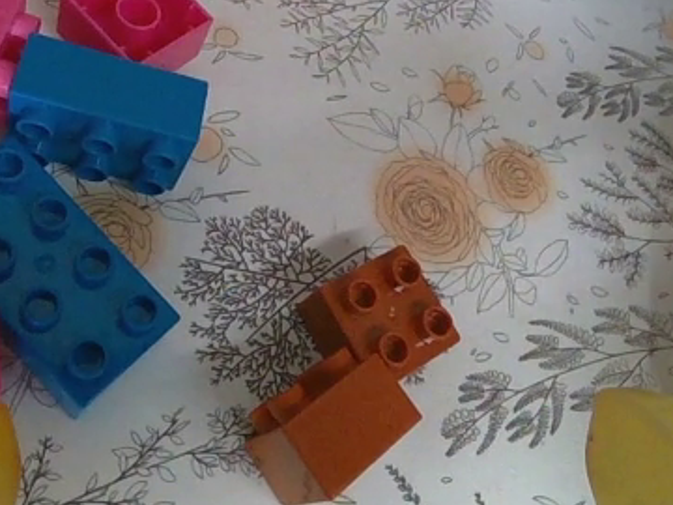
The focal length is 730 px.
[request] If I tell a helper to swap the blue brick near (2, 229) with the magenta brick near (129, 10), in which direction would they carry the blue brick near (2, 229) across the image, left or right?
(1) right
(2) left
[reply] 1
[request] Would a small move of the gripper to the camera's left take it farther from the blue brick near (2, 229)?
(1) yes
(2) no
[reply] 2
